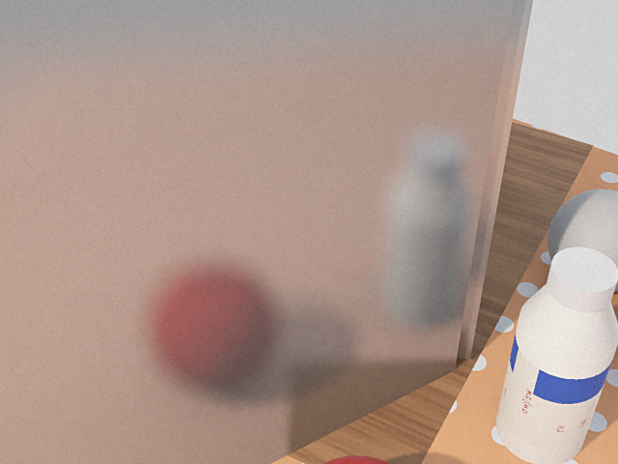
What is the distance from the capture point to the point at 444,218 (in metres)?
0.391

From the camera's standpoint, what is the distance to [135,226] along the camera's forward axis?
298 millimetres

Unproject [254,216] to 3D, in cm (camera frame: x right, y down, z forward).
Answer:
(-2.2, -0.6, 32.5)

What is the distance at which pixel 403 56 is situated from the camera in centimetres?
31.6

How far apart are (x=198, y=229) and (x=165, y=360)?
6.7 centimetres

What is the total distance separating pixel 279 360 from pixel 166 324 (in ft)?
0.239

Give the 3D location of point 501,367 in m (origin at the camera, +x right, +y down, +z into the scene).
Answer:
(0.115, 0.081, 0.483)

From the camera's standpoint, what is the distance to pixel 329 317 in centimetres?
38.9

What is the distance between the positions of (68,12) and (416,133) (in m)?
0.159

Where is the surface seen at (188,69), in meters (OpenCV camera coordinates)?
(-0.040, -0.054, 0.271)

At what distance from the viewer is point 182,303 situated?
0.332 meters

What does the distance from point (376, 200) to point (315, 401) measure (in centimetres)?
12.5

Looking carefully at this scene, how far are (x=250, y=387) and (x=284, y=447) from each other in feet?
0.206

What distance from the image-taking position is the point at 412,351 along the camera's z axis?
445mm

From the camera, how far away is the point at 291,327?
0.378 meters

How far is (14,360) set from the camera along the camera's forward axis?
0.999 ft

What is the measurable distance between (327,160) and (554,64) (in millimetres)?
2023

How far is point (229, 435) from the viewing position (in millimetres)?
402
